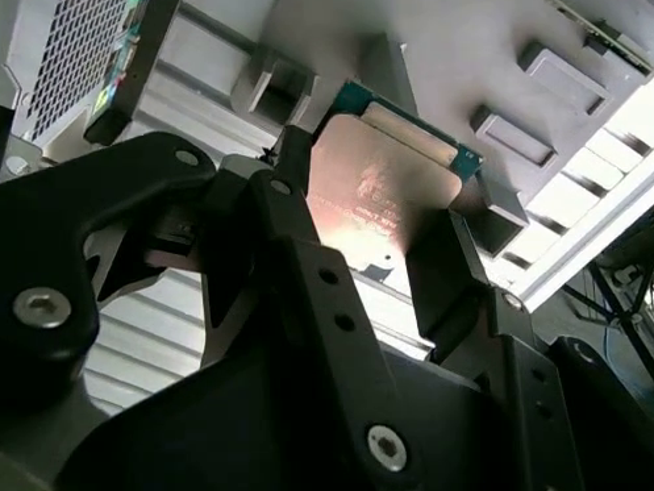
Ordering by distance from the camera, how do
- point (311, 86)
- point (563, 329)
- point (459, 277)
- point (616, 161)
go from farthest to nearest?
point (563, 329), point (616, 161), point (311, 86), point (459, 277)

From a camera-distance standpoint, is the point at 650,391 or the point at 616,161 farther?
the point at 650,391

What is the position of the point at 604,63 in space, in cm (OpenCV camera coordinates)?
(16.9, -11.0, 31.0)

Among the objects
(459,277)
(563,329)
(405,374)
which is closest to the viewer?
(405,374)

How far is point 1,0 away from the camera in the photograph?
146 mm

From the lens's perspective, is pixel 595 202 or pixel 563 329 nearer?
pixel 595 202

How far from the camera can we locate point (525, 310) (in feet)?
0.388

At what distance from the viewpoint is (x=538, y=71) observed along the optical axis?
305 mm

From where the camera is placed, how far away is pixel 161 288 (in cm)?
44.3

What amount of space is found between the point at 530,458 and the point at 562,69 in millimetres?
289

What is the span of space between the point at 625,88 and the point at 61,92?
0.320 meters

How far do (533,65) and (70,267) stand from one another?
0.300m

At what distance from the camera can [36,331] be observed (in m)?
0.061

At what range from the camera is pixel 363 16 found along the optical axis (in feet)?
0.987

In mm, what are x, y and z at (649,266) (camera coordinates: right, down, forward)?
(715, 47, 1145)

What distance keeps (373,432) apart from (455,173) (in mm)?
94

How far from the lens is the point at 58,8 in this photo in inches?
6.89

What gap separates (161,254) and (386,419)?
0.060m

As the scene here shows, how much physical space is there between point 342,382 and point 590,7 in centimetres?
31.2

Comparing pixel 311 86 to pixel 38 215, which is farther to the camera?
pixel 311 86

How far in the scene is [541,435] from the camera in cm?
7.8

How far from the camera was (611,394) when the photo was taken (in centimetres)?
10.1

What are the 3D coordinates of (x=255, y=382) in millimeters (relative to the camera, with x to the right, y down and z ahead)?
(-10, 19, 72)
